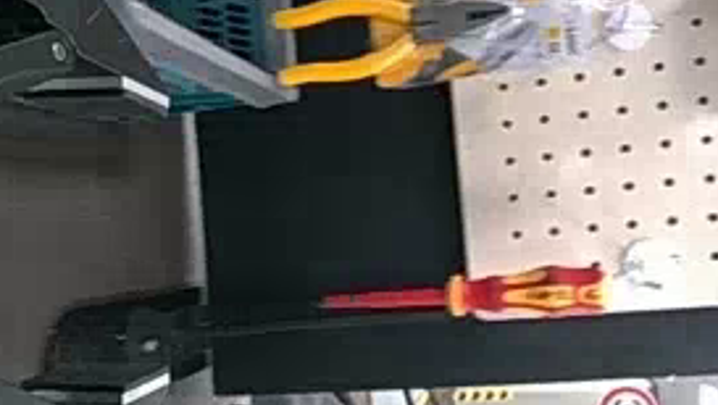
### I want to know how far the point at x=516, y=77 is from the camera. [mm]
Roughly 442 millimeters.

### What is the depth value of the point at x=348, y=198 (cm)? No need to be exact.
The point at x=348, y=198 sits about 52 centimeters away.

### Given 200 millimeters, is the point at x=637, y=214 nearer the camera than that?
No.

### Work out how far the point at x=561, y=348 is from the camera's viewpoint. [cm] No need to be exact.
About 46 centimeters.

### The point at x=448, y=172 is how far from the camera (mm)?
495 millimeters, roughly.

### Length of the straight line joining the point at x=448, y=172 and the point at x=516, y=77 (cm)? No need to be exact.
Approximately 10 centimeters.

